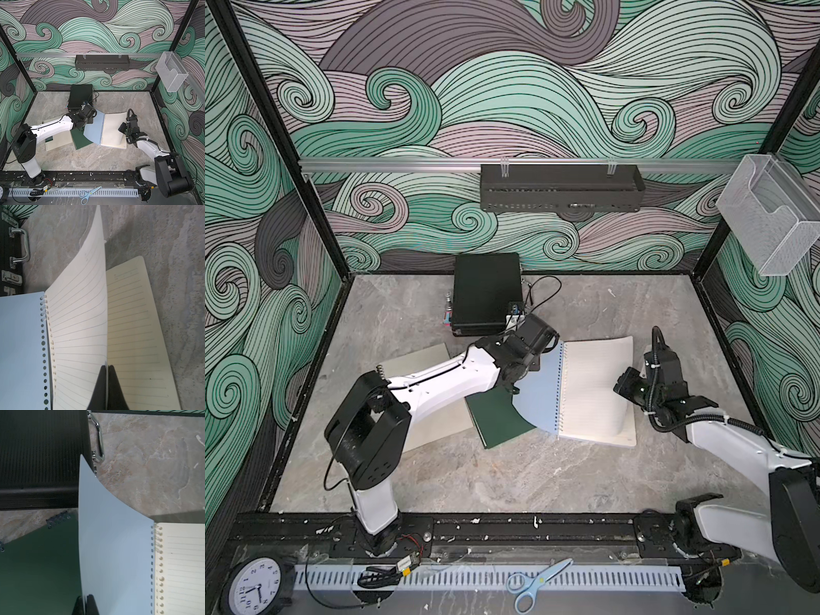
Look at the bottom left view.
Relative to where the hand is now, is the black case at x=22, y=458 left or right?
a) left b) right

a) left

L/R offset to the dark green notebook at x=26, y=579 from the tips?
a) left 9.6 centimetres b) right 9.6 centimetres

a) left 9.6 centimetres

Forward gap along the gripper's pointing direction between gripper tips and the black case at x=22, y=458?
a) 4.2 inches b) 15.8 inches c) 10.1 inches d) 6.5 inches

d) 6.5 inches

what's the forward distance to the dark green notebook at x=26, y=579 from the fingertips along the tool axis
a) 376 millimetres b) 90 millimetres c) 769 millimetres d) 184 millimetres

b) 90 millimetres

